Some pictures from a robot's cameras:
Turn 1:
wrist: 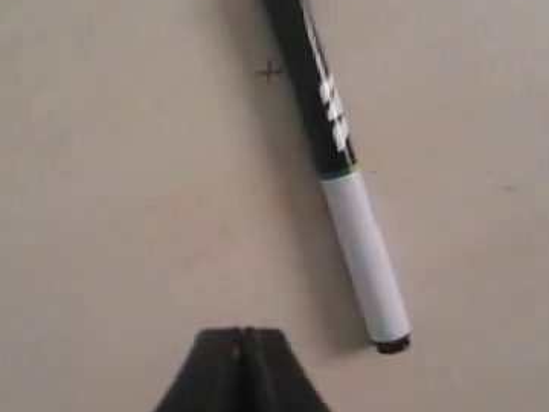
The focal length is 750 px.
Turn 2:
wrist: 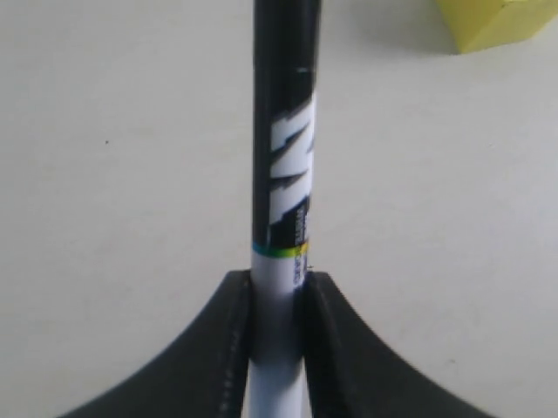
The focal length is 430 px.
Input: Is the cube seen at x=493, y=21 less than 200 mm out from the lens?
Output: no
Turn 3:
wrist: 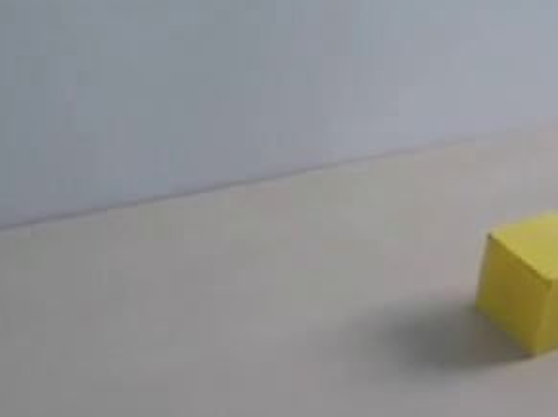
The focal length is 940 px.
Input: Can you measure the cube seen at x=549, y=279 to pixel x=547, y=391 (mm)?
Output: 68
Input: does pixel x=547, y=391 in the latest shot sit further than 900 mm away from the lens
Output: no
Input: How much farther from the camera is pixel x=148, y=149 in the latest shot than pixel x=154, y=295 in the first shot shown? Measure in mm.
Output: 415
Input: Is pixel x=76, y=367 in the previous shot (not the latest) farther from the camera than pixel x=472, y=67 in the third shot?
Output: no
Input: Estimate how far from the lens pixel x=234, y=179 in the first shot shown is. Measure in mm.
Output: 284
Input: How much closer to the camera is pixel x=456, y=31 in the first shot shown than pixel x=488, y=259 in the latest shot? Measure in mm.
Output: 307
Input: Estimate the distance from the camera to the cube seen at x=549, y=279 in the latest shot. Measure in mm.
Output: 556
